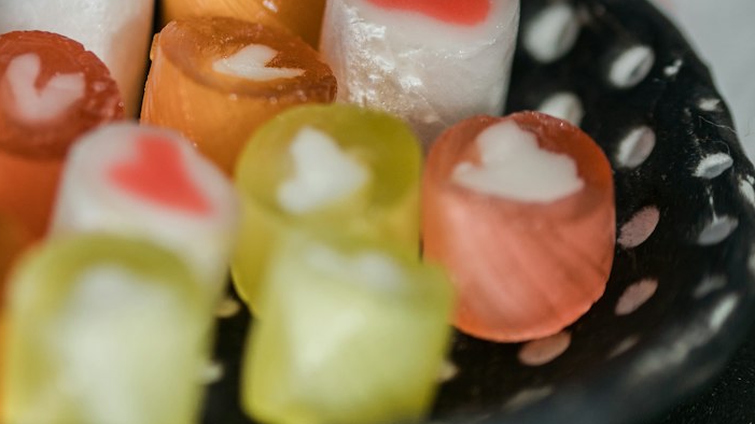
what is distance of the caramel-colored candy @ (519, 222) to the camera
15.9 cm
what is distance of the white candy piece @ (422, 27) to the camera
17.3 cm
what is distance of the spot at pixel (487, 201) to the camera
15.9 cm
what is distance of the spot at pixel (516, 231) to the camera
15.9 cm
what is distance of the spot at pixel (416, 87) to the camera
17.3 cm
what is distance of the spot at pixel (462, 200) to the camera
16.0 cm
